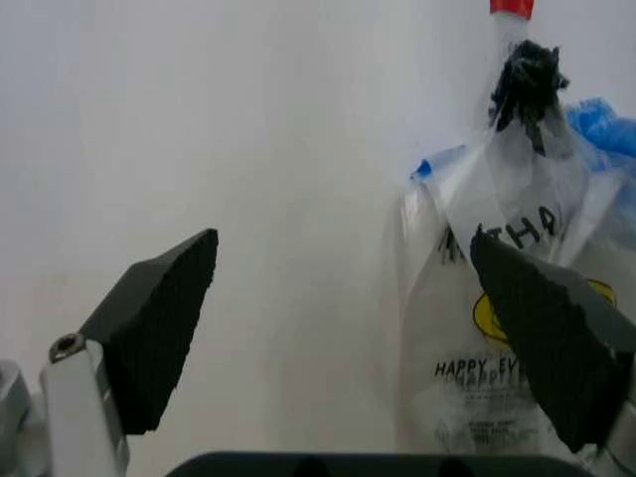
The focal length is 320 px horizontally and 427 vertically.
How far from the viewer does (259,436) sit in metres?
0.473

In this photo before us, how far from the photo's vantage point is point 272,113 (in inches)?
16.84

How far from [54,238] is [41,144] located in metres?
0.094

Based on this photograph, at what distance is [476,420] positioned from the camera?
425 mm

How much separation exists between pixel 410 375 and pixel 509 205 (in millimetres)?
210

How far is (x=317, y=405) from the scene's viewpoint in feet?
1.548

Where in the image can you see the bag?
(496, 329)

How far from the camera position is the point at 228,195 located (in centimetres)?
43.6

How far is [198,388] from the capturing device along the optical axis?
1.514 ft

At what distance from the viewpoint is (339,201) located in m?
0.443

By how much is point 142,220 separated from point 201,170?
0.095 metres

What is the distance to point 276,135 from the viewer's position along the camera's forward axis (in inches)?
16.96

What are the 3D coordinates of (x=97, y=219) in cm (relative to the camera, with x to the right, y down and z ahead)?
(-29.4, -2.0, 43.1)

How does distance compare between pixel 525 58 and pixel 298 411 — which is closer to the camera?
pixel 525 58

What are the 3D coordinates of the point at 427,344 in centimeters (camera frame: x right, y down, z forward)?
(14.8, 10.4, 42.7)

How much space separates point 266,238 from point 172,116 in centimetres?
17.2
